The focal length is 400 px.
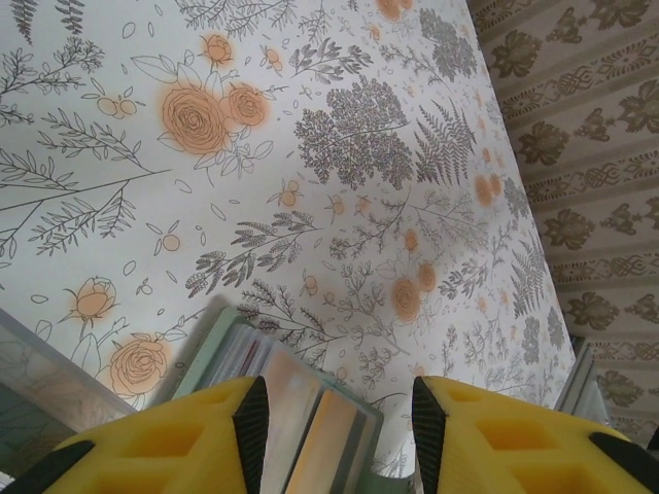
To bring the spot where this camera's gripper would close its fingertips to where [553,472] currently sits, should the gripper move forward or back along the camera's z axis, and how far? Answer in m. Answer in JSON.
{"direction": "back", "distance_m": 0.038}

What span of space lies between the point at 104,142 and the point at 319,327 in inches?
6.76

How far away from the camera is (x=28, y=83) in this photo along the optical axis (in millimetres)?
185

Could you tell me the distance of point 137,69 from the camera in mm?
222

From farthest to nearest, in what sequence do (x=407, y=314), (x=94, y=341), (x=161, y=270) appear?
(x=407, y=314) > (x=161, y=270) > (x=94, y=341)

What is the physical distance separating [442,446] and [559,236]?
0.663 metres

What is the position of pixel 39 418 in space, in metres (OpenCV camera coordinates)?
(-0.120, 0.070, 0.162)

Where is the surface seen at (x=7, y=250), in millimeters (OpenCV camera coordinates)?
(-139, 1, 170)

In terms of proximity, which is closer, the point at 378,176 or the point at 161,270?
the point at 161,270

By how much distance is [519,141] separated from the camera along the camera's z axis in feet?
2.081

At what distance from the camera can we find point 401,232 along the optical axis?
1.191 feet

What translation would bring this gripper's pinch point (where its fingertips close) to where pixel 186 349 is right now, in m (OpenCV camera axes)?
(-0.080, 0.020, 0.121)

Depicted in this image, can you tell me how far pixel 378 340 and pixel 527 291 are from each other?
0.309 metres

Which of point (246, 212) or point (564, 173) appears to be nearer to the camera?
point (246, 212)

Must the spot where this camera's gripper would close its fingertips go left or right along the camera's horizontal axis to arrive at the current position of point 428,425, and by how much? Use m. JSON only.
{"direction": "right", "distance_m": 0.017}

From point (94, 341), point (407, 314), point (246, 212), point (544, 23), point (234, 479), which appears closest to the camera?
point (234, 479)

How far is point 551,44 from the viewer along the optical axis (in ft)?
1.860

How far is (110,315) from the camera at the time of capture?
0.193 metres

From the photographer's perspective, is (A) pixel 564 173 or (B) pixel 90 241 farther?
(A) pixel 564 173

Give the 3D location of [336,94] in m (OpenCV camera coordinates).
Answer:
(0.003, -0.128, 0.334)

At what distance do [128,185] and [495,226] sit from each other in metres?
0.425

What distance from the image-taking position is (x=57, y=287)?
0.589ft

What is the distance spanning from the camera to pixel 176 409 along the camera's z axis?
7.3 cm

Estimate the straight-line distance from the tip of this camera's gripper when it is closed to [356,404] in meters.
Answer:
0.208

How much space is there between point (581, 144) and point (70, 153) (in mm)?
631

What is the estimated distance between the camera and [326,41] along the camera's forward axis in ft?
1.106

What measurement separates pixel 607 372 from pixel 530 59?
513 millimetres
